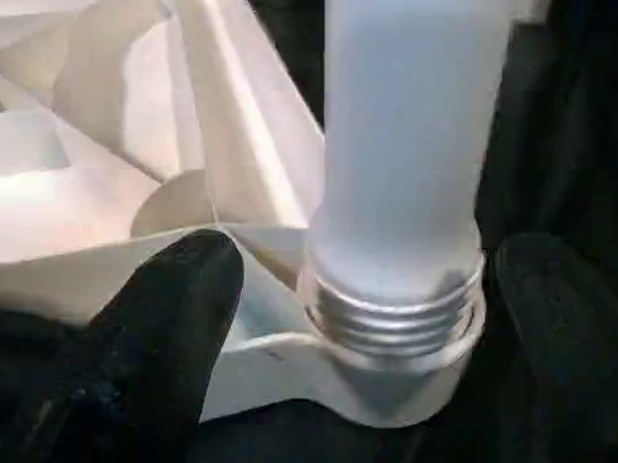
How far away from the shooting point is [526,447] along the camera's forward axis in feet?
0.509

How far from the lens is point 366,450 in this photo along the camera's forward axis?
0.162 m

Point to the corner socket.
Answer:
(388, 376)

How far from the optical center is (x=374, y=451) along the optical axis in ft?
0.530

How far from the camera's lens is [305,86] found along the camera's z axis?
39.5 cm

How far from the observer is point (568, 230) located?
0.770 feet

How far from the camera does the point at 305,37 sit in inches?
19.01

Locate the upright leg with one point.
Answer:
(414, 111)

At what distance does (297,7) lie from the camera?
55.6 cm
